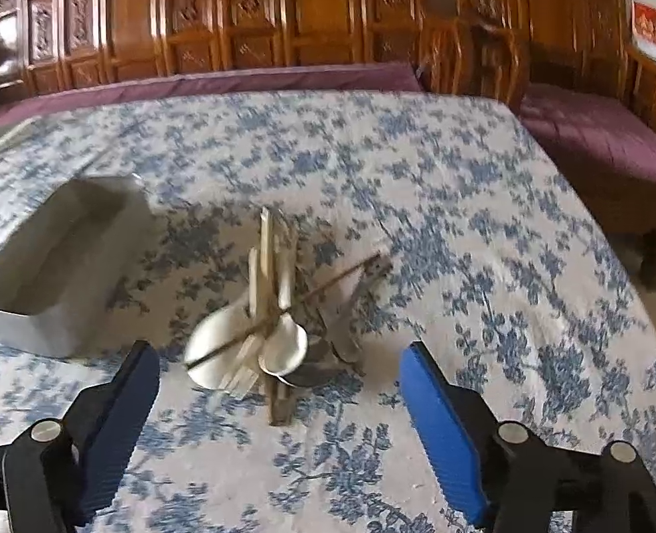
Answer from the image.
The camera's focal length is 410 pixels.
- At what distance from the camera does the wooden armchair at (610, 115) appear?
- 97.3 centimeters
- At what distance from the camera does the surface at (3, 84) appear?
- 130.5 centimeters
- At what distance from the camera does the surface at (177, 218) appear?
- 42.9 centimeters
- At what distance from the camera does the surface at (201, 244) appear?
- 39.6 centimeters
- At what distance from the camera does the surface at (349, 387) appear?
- 27.9 centimeters
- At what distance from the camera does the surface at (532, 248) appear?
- 38.8 centimeters
